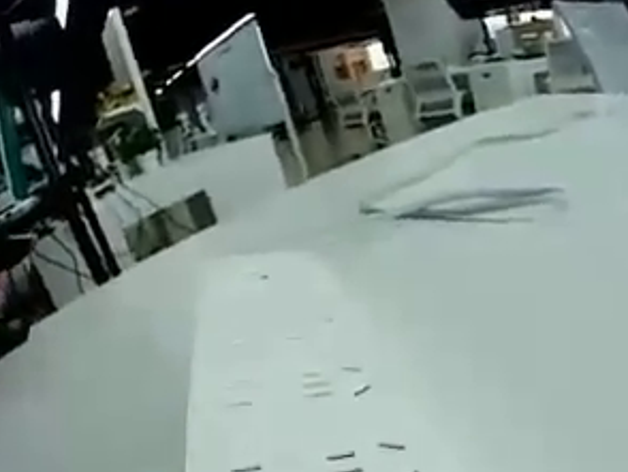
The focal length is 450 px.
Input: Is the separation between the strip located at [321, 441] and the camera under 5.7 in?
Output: Yes
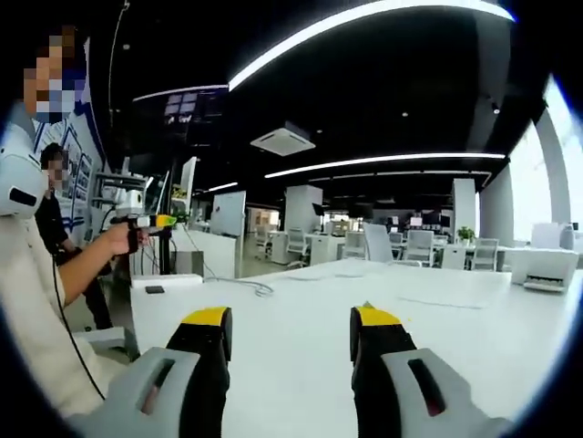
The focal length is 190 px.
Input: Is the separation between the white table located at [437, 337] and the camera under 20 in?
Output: Yes
